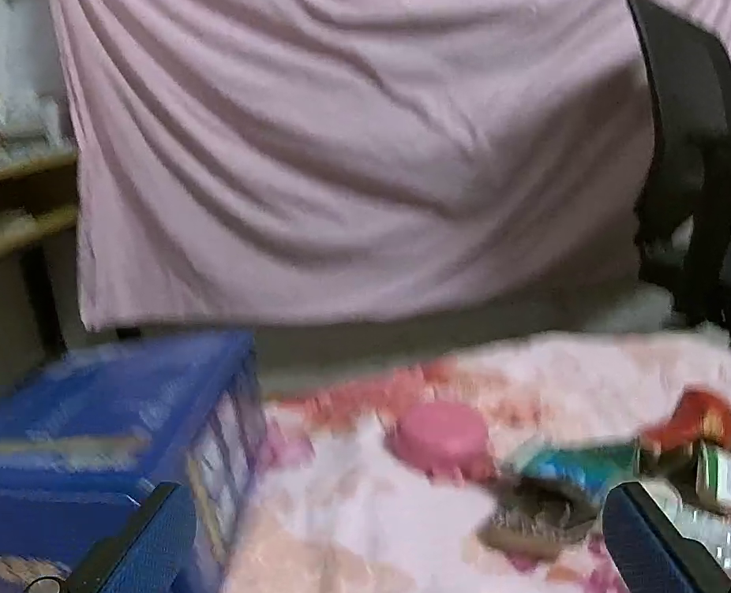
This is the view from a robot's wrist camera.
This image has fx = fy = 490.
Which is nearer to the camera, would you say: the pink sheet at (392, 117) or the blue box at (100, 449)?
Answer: the blue box
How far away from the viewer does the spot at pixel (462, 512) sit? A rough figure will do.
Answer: roughly 22 centimeters
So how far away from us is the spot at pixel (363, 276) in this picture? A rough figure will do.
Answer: roughly 108 centimeters
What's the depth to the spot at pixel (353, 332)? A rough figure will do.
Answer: roughly 121 centimeters
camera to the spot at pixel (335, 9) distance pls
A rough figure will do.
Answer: roughly 90 centimeters
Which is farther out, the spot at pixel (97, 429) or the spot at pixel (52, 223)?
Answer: the spot at pixel (52, 223)
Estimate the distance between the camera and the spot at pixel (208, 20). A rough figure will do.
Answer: roughly 90 centimeters
